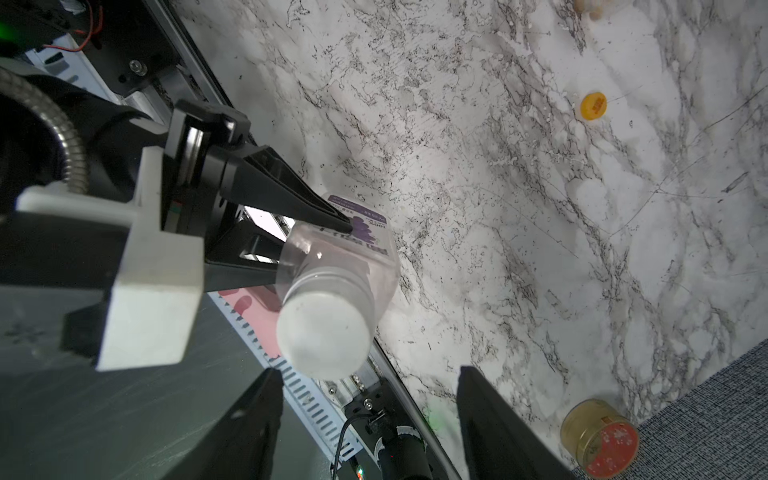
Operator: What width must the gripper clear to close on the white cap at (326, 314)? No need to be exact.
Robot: 4 cm
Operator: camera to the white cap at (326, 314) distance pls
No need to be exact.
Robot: 11 cm
